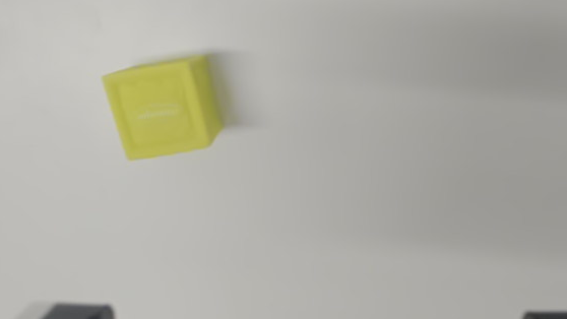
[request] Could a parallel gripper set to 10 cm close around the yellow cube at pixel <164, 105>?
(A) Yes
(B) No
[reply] A
